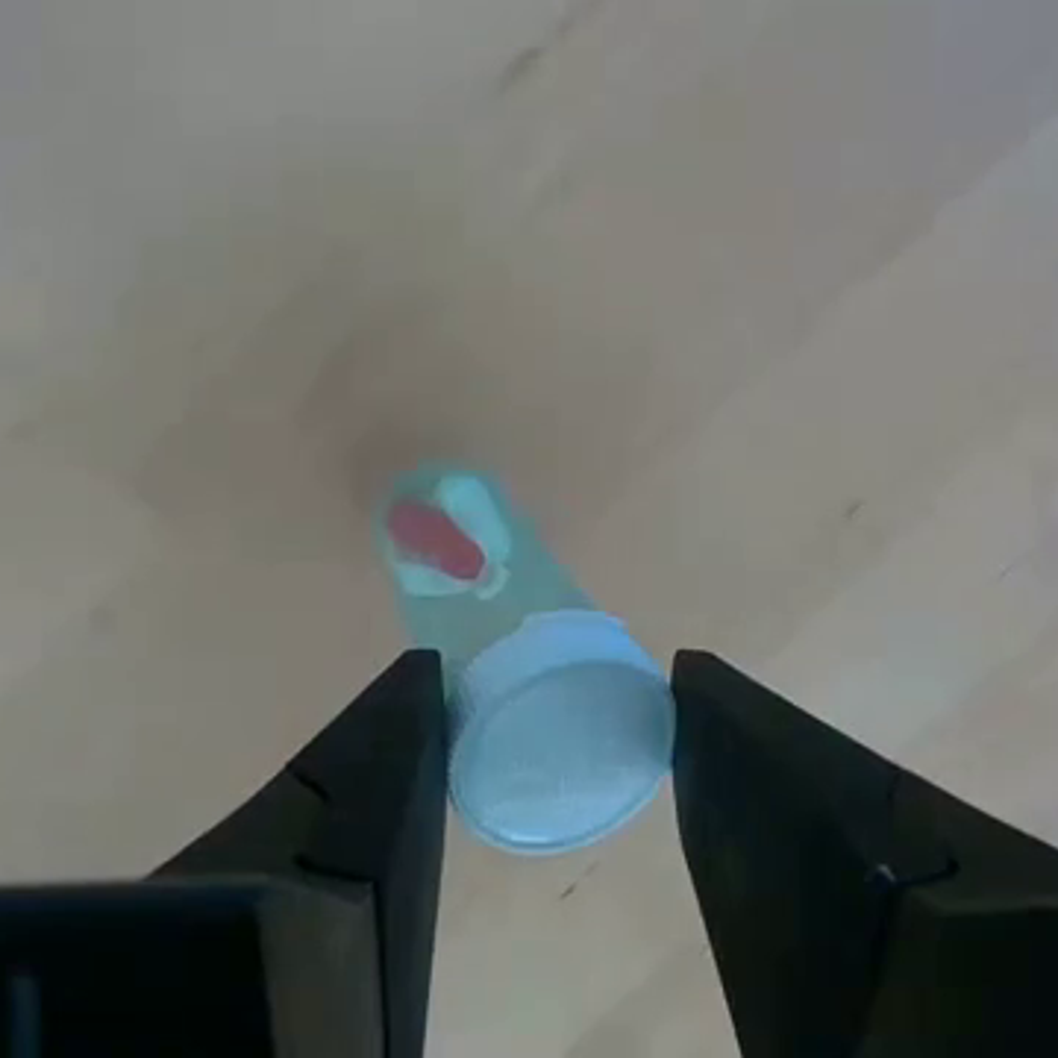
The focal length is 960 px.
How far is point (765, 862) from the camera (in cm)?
7.6
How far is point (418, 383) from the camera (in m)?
0.155
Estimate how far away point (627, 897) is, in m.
0.201
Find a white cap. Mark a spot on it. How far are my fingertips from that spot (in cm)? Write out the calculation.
Where the fingertips would meet: at (561, 704), depth ≈ 11.0 cm
White cap: at (559, 695), depth ≈ 9.8 cm
Ahead = object depth - fingertip depth = 9.8 - 11.0 = -1.2 cm
Right of the fingertips ≈ -0.1 cm
Down from the fingertips ≈ -0.3 cm
Straight-line distance = √(ahead² + right² + down²) = √((-1.2)² + (-0.1)² + (-0.3)²) = 1.2 cm
